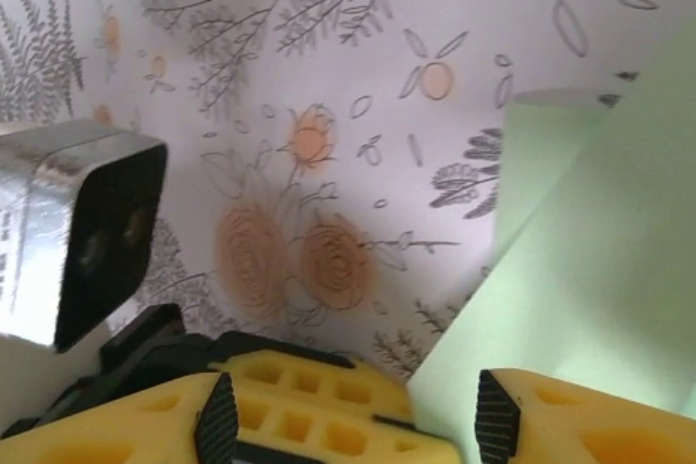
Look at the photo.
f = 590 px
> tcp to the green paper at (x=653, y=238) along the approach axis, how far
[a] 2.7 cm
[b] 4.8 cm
[a] 2.7 cm
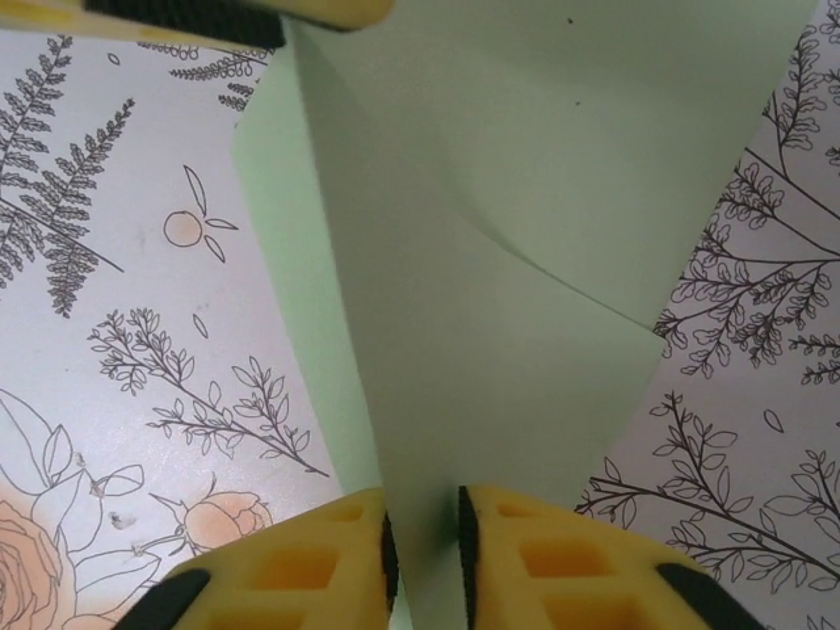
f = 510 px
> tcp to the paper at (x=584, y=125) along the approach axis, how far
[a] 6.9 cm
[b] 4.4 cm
[b] 4.4 cm
